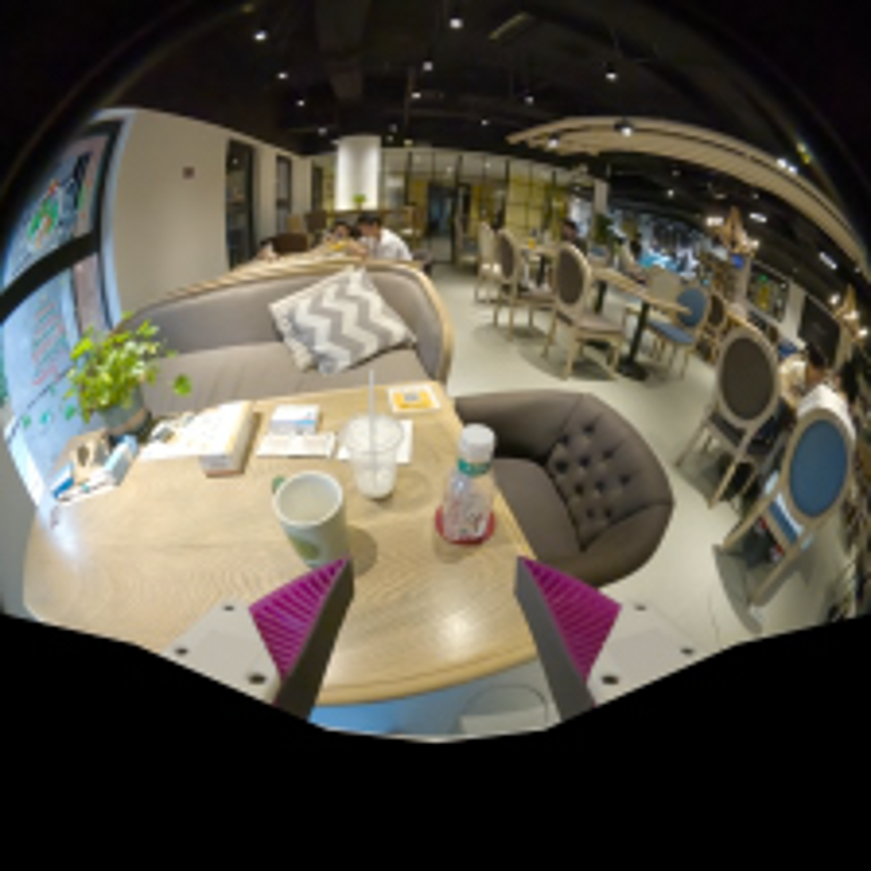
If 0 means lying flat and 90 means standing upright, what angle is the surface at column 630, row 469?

61°

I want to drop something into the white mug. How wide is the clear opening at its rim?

78 mm

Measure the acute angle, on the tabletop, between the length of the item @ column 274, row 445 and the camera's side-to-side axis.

2°

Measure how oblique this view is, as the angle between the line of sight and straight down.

51°

